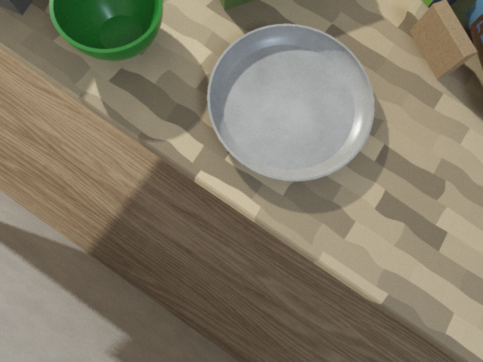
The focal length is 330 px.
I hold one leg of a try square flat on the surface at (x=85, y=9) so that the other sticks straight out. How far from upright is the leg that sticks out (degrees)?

53°

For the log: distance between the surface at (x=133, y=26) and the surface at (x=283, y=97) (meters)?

0.159 m

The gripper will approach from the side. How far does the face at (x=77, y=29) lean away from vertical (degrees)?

34°

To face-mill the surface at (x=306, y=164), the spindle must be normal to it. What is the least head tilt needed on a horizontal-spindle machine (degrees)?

89°

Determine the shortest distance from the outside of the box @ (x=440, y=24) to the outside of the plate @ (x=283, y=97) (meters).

0.074 m

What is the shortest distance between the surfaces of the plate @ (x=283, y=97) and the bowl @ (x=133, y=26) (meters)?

0.055 m

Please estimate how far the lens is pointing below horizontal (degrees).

78°

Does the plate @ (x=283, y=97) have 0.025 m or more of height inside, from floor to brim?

no

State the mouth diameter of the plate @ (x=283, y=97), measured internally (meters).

0.146 m

